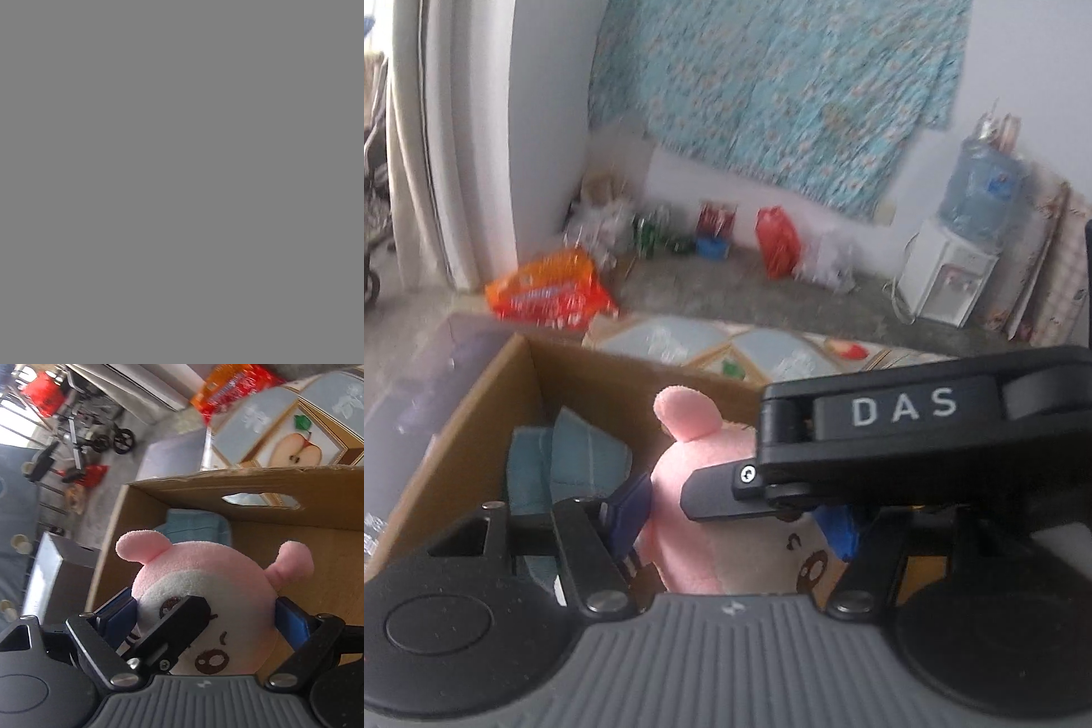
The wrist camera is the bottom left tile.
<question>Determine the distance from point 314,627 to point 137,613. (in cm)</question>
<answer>Approximately 7.8cm.</answer>
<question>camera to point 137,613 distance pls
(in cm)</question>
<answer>Approximately 12.3cm.</answer>
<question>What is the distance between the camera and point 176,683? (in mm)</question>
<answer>Approximately 60mm.</answer>
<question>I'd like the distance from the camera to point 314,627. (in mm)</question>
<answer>Approximately 88mm.</answer>
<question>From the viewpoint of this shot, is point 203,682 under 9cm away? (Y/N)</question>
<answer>Y.</answer>
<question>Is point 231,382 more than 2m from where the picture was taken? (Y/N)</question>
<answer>N.</answer>
